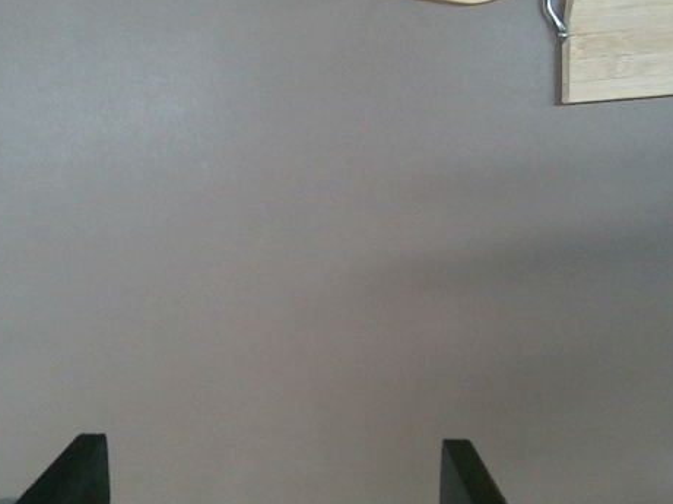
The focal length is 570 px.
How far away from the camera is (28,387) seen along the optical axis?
2.050 feet

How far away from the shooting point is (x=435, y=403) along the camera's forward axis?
2.168 feet

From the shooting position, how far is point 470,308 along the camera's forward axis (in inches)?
25.19

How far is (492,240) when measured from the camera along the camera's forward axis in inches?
24.61

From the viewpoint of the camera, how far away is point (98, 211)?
590mm

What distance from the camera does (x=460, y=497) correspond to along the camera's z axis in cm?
13.1

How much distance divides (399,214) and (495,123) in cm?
13.7

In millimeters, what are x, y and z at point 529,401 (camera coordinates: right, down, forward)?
(224, 174, 667)

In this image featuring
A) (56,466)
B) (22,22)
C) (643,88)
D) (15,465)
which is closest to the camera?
(56,466)

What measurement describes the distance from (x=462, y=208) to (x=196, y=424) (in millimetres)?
387

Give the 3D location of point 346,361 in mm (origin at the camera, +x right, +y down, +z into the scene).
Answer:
(11, 124, 643)

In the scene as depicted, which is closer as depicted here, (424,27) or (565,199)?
(424,27)

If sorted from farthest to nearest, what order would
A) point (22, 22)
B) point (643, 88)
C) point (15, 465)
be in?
point (15, 465) → point (643, 88) → point (22, 22)

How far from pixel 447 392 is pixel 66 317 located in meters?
0.439

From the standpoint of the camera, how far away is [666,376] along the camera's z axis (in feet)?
2.205

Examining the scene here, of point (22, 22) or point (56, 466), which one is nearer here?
point (56, 466)

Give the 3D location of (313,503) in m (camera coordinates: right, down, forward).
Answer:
(-0.029, 0.303, 0.677)

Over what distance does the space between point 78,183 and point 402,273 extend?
0.360 meters

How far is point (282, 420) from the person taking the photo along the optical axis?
65.2cm

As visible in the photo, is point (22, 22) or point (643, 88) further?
point (643, 88)

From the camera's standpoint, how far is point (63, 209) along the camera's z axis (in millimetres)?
587

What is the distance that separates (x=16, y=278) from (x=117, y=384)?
161mm

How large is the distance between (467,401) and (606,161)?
12.04 inches
